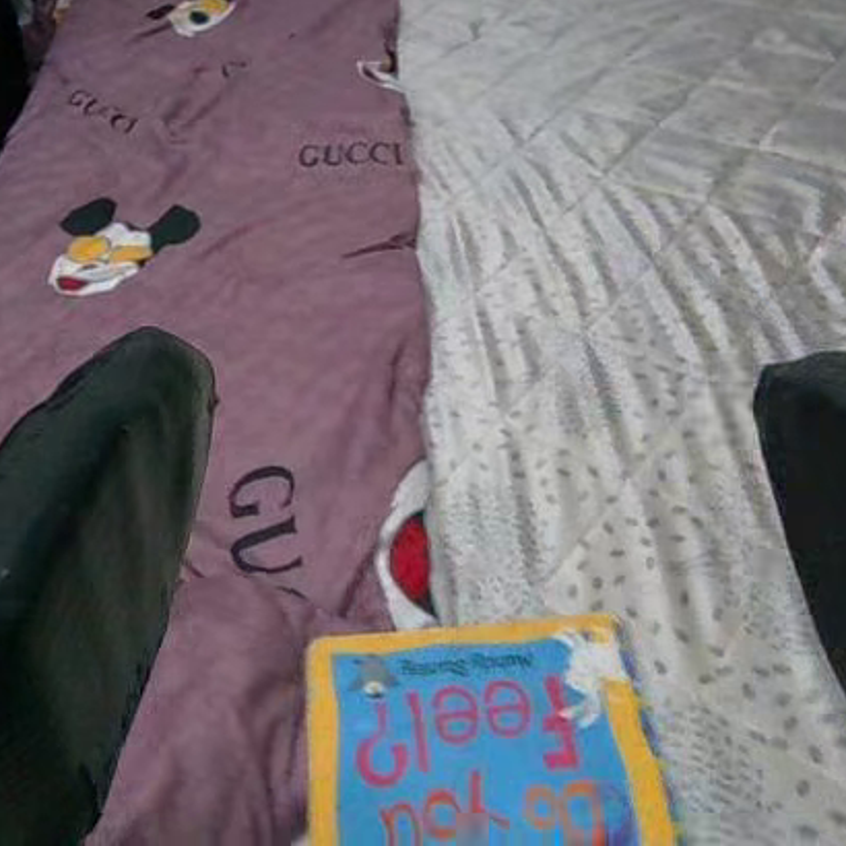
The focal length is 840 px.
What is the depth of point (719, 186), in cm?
71.8
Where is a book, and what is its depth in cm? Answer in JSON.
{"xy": [475, 745], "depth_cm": 39.8}
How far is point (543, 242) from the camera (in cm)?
69.2
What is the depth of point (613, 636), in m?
0.440
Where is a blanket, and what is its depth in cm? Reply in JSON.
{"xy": [219, 228], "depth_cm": 73.6}
